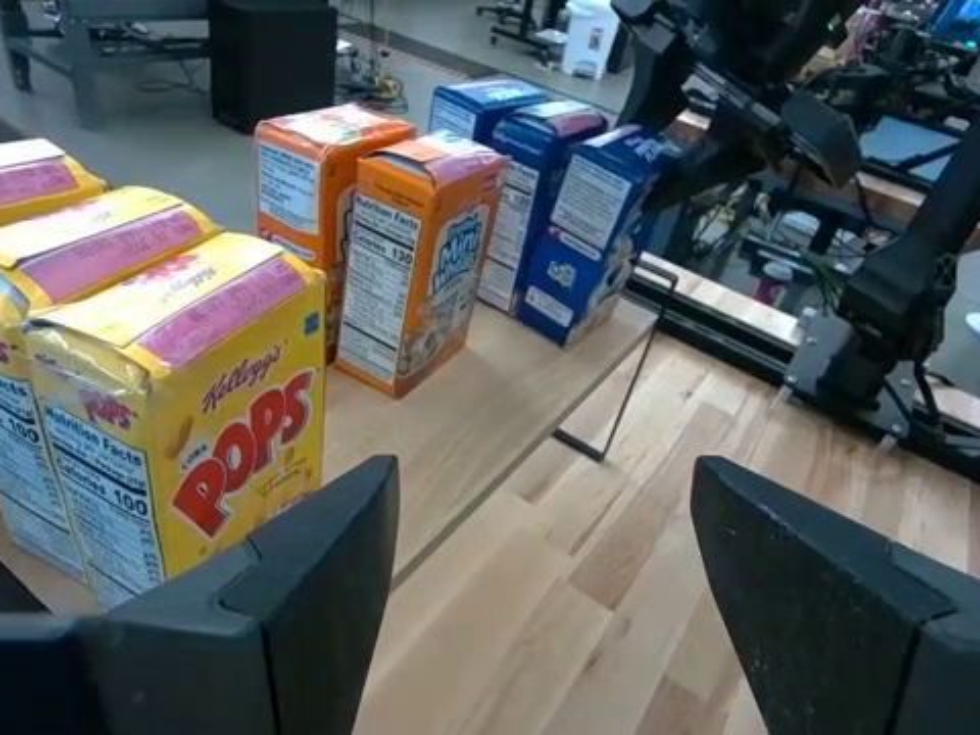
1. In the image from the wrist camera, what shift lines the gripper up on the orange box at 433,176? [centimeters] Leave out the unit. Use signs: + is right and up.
-3.7, 3.8
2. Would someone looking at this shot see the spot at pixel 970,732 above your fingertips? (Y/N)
N.
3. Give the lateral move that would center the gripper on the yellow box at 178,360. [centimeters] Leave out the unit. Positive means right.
-8.9
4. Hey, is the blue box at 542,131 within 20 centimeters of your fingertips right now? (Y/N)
N.
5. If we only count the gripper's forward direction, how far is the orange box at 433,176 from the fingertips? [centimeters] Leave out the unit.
19.9
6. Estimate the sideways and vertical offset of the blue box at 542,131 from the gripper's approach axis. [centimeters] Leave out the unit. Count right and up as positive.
1.6, 5.6
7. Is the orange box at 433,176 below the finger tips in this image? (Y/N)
N.
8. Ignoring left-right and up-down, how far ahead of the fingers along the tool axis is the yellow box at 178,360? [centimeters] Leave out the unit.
5.8
